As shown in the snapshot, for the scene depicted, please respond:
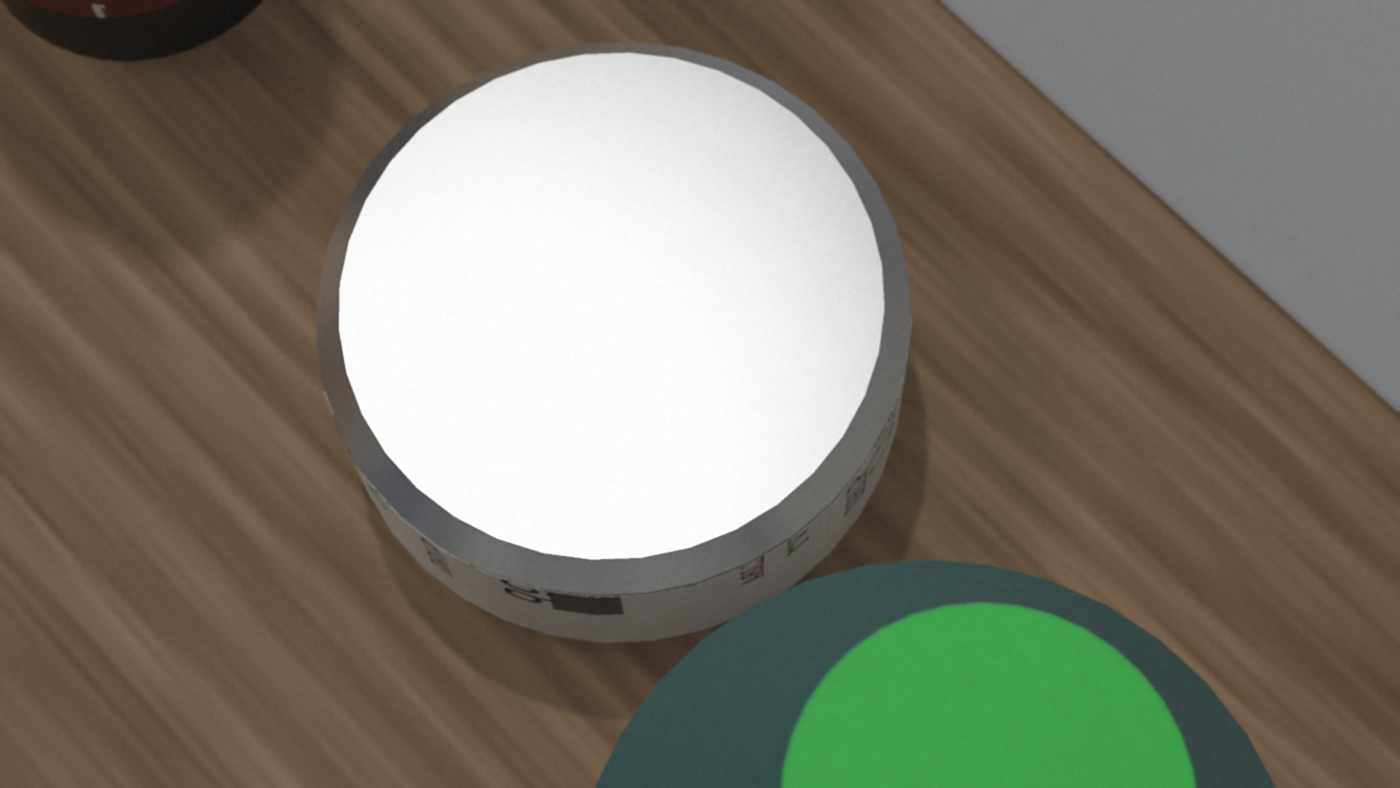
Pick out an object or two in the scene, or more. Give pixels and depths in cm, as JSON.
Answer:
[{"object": "can", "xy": [616, 339], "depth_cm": 35.1}]

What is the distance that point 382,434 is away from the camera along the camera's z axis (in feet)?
1.138

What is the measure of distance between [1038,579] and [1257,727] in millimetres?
136

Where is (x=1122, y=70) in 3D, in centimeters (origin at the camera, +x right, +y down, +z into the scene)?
(21.8, -16.7, 129.0)

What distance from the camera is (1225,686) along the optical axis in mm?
368

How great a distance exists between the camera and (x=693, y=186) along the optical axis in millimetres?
359

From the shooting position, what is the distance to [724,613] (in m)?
0.363

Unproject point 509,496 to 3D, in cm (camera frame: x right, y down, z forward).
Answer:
(-2.6, 1.4, 34.3)

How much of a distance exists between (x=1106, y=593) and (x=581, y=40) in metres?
0.123

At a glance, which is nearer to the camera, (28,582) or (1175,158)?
(28,582)

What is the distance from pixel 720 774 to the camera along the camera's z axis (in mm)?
216

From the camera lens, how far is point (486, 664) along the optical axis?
37.1 centimetres

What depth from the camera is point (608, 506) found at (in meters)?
0.343

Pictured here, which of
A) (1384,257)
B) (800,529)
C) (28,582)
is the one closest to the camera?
(800,529)

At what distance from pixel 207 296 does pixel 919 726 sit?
0.766ft

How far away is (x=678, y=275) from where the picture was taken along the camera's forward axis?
0.354 meters

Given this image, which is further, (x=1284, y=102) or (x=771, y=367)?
(x=1284, y=102)

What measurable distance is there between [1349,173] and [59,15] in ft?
3.196
